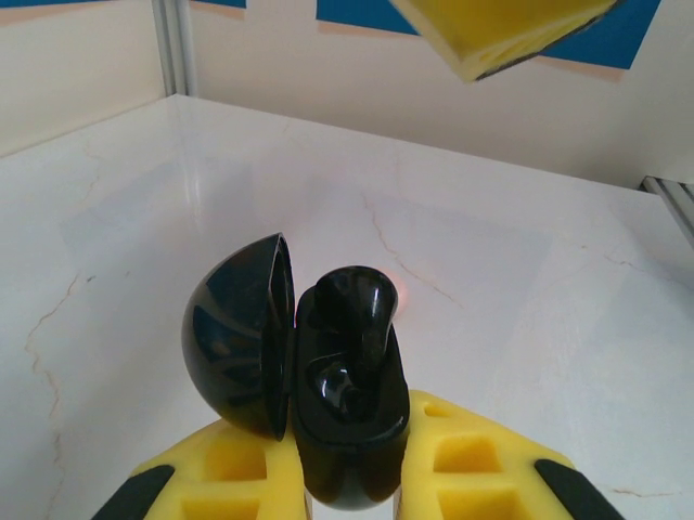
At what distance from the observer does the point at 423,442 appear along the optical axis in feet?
0.218

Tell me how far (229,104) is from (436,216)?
0.458 m

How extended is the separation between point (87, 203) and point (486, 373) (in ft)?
1.222

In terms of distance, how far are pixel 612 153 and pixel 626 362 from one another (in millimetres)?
399

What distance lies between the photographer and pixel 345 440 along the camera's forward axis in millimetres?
65

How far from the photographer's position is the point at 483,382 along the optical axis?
0.266 m

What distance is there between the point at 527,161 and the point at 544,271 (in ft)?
0.996

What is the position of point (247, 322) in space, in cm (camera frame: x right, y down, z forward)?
(-1.6, 1.0, 6.6)

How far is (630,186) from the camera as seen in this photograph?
1.957 feet

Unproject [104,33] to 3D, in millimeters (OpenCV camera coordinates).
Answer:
(-328, -303, 569)

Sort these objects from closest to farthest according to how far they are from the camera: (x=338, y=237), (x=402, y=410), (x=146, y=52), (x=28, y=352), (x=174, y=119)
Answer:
(x=402, y=410)
(x=28, y=352)
(x=338, y=237)
(x=174, y=119)
(x=146, y=52)

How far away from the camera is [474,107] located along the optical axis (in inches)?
23.72

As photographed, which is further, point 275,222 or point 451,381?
point 275,222

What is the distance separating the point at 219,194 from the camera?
429 mm

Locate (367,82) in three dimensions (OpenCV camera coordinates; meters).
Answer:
(0.028, -0.259, 0.630)

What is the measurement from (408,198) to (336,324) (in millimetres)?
388

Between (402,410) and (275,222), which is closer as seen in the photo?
(402,410)

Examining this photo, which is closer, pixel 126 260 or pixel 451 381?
pixel 451 381

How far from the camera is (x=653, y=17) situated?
49.4 centimetres

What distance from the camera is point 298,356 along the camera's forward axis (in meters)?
0.077

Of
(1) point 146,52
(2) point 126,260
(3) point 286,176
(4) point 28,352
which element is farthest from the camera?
(1) point 146,52

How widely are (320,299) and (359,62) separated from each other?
0.608m

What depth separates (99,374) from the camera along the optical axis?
0.804ft
